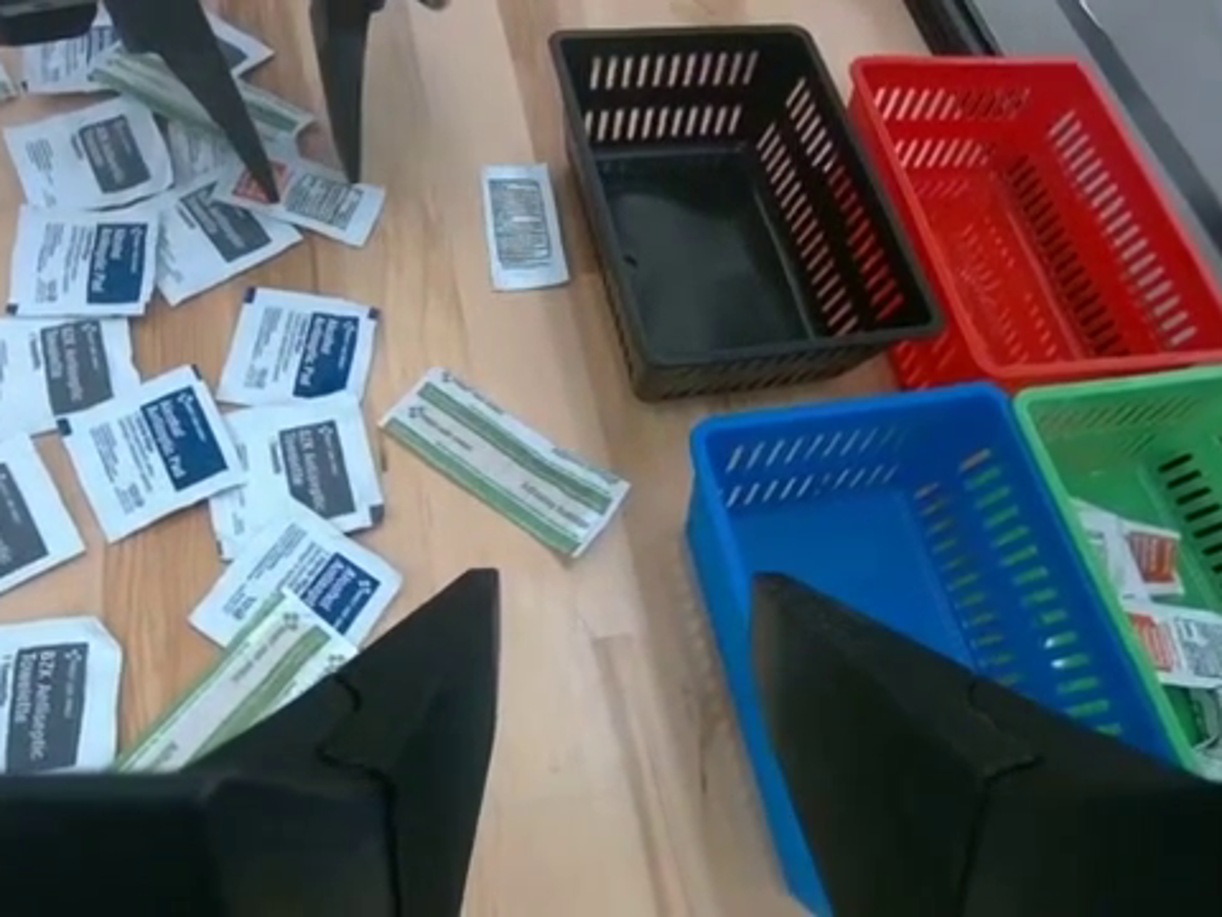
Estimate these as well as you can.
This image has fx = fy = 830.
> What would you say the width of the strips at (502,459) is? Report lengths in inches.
It measures about 1.3 in.
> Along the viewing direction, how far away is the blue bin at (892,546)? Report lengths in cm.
30.5 cm or so.
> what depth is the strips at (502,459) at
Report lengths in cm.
Around 30.2 cm.
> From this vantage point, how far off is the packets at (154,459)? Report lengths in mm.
Estimated at 281 mm.
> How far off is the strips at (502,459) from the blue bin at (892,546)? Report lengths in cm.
About 14.7 cm apart.
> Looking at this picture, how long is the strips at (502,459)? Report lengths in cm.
9.0 cm or so.
